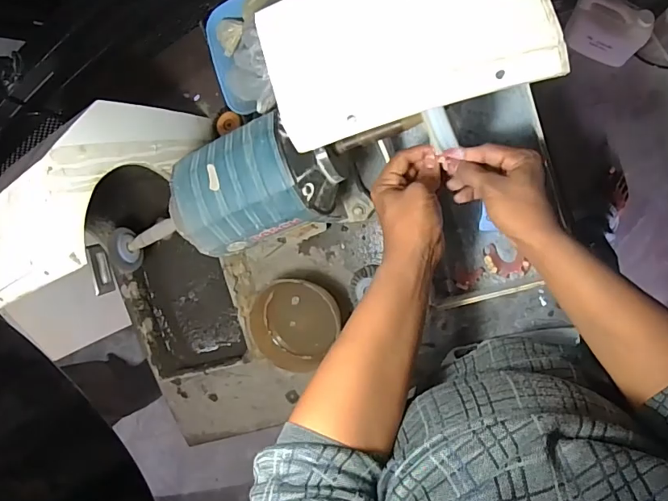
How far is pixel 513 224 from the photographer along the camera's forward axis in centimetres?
45.3

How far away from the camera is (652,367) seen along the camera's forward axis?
1.115 feet

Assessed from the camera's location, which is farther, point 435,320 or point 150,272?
point 150,272

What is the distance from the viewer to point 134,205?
0.717m

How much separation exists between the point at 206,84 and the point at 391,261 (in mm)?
438

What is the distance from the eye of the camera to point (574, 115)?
1.177 m

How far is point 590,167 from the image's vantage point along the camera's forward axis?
1.169 m

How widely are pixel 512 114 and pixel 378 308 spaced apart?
0.316 meters

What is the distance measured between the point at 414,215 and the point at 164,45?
0.501 metres

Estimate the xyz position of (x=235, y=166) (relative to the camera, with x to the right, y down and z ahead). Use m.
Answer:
(-0.102, -0.089, 0.503)

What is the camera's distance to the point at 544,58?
27.4 cm

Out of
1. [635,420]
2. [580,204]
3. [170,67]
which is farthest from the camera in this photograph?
[580,204]

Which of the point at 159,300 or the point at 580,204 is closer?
the point at 159,300

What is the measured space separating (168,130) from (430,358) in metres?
0.467

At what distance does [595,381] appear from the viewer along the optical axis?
39.9 centimetres

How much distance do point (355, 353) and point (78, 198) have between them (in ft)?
1.003

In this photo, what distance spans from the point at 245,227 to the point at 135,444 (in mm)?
1620

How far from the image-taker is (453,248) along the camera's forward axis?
2.043ft

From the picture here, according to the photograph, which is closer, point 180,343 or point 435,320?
point 435,320

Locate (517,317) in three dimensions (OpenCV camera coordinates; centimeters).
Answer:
(23.7, 8.3, 61.1)

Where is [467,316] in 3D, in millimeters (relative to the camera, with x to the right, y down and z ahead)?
(174, 85, 631)

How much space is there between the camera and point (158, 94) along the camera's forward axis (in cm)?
72.3

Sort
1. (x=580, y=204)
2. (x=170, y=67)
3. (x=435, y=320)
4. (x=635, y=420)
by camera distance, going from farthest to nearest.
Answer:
(x=580, y=204)
(x=170, y=67)
(x=435, y=320)
(x=635, y=420)
